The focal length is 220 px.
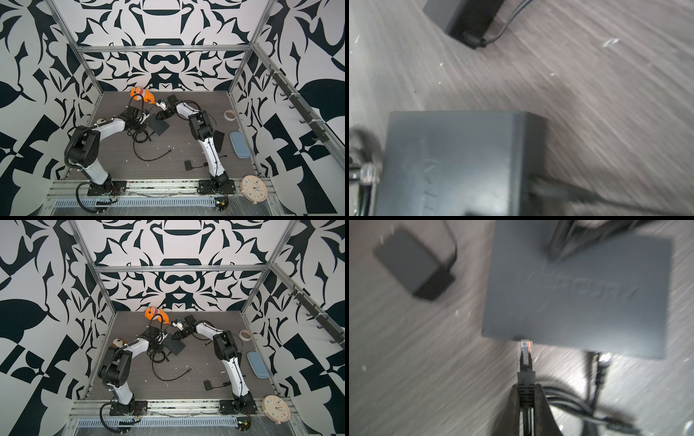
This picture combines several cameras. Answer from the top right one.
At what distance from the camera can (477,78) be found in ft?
0.455

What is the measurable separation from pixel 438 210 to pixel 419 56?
0.394 ft

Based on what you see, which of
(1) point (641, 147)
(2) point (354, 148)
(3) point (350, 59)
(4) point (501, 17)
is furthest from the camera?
(3) point (350, 59)

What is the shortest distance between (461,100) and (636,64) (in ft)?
0.326

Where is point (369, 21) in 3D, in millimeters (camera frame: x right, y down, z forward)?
(-170, -90, 230)

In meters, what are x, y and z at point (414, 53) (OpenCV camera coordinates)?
(-0.091, -0.043, 0.178)

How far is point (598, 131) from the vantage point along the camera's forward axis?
0.099 metres

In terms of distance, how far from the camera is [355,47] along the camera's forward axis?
24.0 centimetres

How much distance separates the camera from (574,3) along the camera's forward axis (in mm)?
114

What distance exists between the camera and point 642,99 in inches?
3.67

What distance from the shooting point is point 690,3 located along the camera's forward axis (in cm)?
9.1

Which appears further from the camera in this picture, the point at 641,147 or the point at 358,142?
the point at 358,142

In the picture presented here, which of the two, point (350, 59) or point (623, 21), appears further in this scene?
point (350, 59)

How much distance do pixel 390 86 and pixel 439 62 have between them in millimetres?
66

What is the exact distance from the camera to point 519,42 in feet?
0.417

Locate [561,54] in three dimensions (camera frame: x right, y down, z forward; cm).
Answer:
(1.9, -2.5, 11.3)

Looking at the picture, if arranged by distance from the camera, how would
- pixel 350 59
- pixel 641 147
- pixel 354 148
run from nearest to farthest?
pixel 641 147, pixel 354 148, pixel 350 59

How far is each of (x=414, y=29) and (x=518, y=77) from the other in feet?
0.386

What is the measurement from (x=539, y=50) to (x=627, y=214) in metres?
0.080

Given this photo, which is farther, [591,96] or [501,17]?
[501,17]

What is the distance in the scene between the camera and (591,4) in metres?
0.110

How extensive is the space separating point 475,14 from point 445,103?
0.059m

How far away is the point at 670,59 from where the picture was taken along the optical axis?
91 mm
